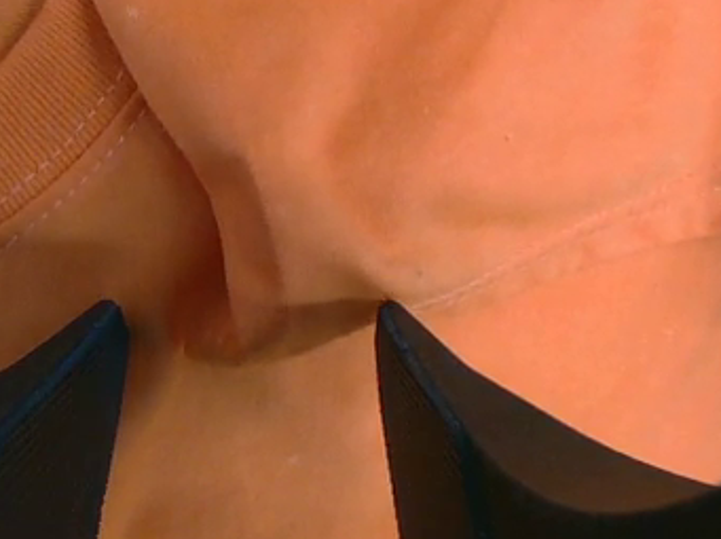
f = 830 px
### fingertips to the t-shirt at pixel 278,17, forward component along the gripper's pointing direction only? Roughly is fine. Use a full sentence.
Counting only the direction the gripper points, the t-shirt at pixel 278,17 is ahead of the jaw tips by 4 centimetres.

